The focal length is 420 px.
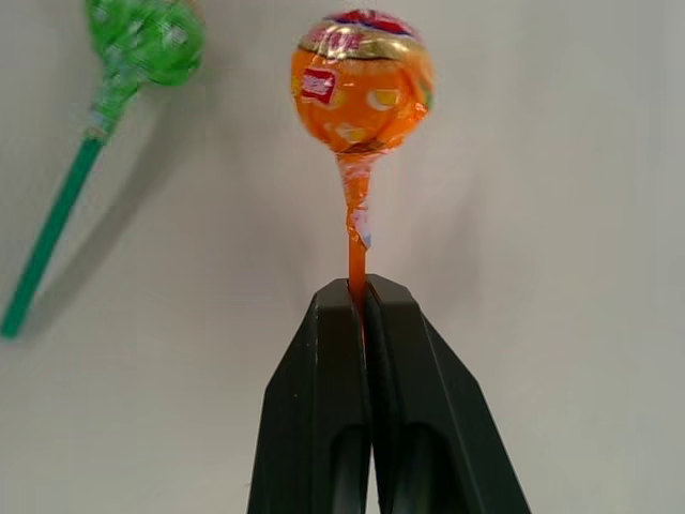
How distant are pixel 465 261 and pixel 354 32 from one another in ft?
0.264

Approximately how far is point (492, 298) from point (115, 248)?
0.117m

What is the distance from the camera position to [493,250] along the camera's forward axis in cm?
14.1

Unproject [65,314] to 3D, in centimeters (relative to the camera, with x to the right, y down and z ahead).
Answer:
(-7.5, 1.6, 11.6)

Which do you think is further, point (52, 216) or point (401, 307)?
point (52, 216)

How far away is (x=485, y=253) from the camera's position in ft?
0.459

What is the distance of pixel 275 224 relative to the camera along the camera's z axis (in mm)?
123

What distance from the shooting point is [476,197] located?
0.141 meters

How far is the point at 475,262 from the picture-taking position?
0.455 feet

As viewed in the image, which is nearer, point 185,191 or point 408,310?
point 408,310

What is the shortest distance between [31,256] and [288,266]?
70mm

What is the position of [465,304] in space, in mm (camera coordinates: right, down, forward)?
(42, 15, 136)

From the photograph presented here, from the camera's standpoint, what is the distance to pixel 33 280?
114mm

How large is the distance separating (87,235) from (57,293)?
18 millimetres

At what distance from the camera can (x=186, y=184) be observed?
123 mm

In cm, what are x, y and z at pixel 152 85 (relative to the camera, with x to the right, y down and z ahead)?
(-5.3, -5.0, 12.2)

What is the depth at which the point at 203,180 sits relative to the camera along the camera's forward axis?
123 mm

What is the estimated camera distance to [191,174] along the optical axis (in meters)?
0.123

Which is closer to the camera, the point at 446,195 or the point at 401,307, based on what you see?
the point at 401,307

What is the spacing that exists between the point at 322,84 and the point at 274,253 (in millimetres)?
52
